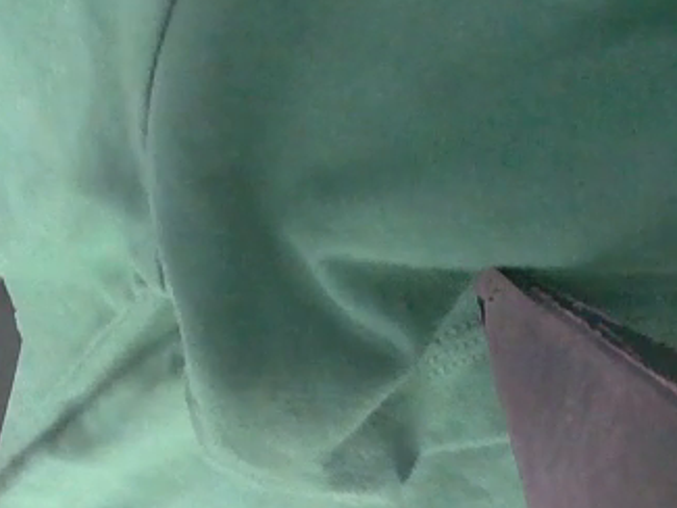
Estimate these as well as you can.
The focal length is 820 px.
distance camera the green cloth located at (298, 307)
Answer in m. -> 0.163m.
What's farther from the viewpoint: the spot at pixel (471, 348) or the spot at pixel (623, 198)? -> The spot at pixel (471, 348).
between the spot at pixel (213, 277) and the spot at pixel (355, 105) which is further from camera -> The spot at pixel (213, 277).
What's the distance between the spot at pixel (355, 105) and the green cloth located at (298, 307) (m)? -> 0.045m.
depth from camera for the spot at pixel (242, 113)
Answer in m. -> 0.147m.
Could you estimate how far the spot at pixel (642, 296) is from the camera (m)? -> 0.135m.
